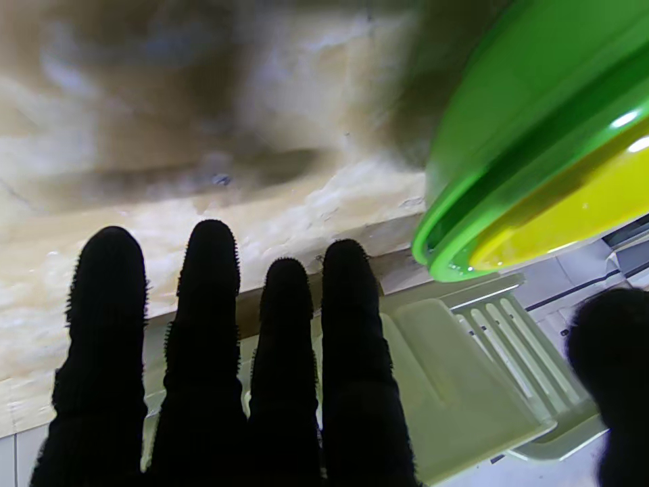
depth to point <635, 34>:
7.2 cm.
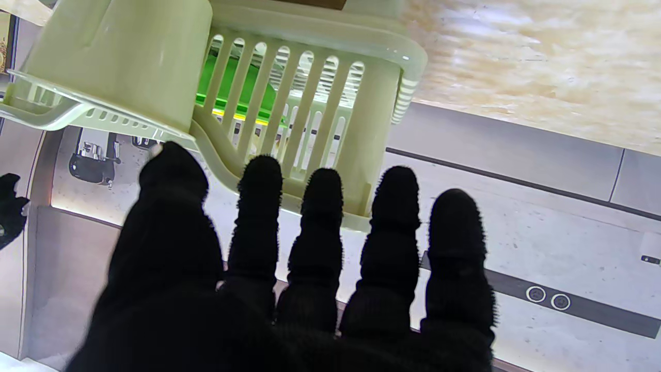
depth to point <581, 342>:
49.5 cm.
